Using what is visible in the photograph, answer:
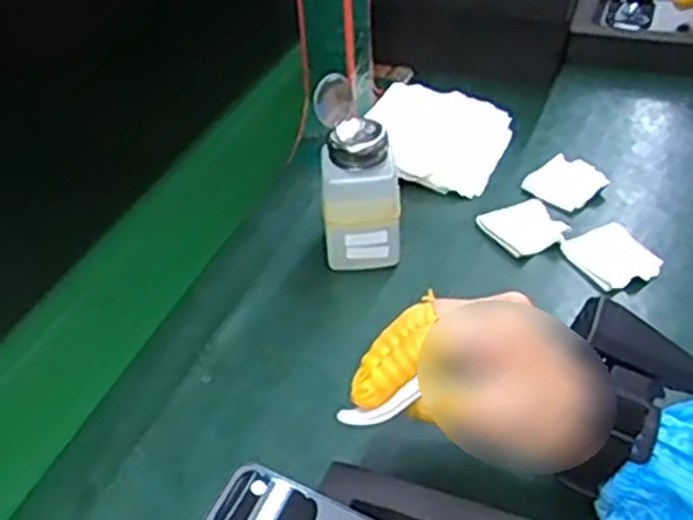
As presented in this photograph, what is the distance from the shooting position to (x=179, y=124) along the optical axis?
783 mm

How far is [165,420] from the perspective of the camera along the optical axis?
0.503 meters

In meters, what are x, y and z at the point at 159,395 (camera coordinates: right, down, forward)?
(-0.117, 0.085, 0.518)

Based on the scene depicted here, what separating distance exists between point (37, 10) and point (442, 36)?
1.225 ft

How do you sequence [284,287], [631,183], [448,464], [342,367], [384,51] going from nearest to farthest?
[448,464] < [342,367] < [284,287] < [631,183] < [384,51]

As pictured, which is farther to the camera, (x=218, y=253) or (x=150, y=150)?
(x=150, y=150)

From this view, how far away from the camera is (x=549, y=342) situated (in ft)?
1.341

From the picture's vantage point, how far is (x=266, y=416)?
50.4cm

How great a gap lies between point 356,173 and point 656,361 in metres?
0.225

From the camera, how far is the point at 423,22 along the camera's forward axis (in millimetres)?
778

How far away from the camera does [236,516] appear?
395mm

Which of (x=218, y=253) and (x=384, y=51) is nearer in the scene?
(x=218, y=253)

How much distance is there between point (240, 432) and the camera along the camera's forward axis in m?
0.495

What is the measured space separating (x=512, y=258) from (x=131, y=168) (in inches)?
16.76

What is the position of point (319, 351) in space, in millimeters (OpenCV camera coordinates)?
(-18, 60, 541)

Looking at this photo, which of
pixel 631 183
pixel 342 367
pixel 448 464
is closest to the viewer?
pixel 448 464

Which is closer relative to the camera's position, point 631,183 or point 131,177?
point 631,183

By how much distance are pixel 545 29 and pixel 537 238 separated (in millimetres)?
236

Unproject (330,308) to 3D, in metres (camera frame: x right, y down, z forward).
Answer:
(-0.012, 0.033, 0.572)

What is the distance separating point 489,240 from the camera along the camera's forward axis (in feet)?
2.019

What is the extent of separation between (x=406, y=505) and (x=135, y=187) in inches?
21.58

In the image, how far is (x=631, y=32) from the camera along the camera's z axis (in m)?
0.791

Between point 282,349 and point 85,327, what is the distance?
0.480ft
